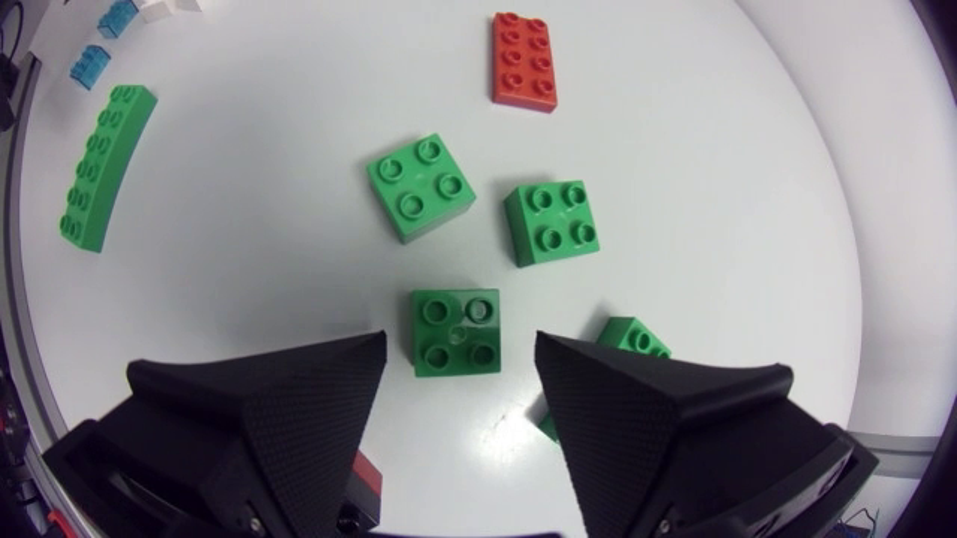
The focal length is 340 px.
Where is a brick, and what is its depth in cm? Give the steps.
Pixel: (456, 320)
Endpoints: (413, 333), (500, 333)
Span in pixels = 500 − 413 = 87 px
Real span ≈ 3.1 cm
Depth = focal length × real span / span in pixels = 340 × 3.1 / 87 = 12.1 cm
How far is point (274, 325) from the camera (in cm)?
12.3
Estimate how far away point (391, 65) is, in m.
0.150
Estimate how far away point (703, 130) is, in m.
0.189
